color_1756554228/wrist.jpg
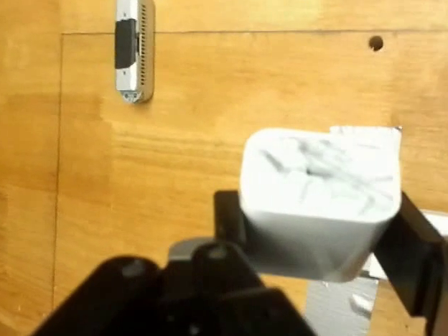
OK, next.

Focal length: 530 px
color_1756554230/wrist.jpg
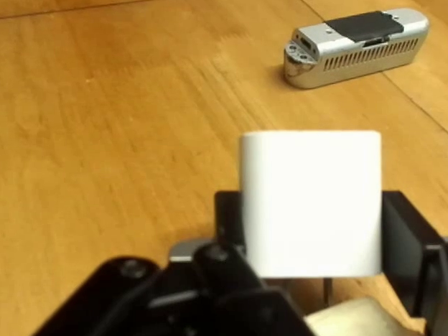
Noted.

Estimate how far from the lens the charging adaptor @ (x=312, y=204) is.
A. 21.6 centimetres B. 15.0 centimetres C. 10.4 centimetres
B. 15.0 centimetres

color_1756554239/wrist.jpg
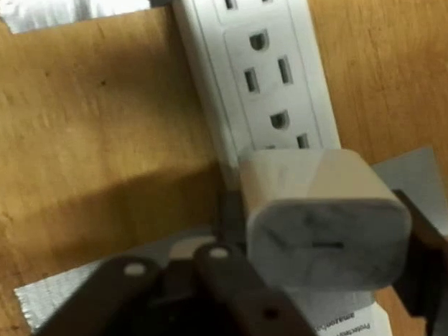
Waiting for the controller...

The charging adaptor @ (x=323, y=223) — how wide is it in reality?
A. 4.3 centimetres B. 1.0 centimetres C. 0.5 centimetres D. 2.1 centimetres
A. 4.3 centimetres

